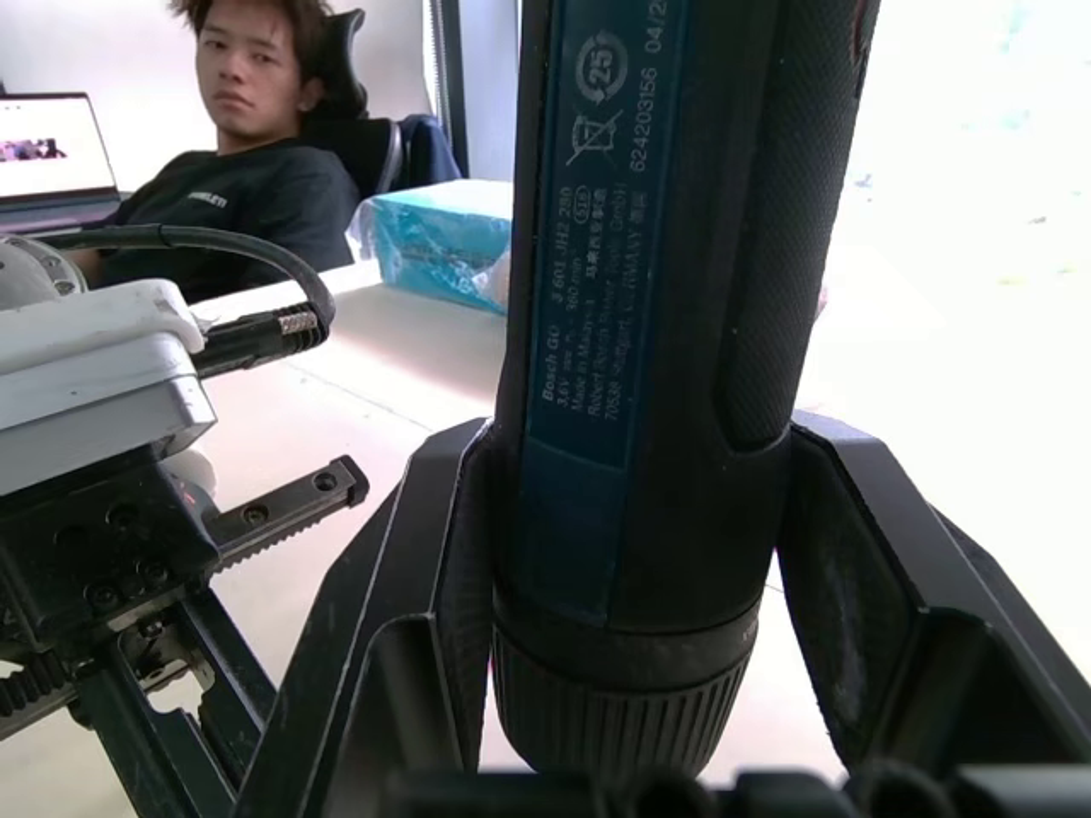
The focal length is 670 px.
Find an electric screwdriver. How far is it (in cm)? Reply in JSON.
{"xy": [687, 123], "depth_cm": 5.9}
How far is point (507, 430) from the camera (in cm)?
7.9
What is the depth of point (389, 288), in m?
0.671
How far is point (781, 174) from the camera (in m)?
0.061
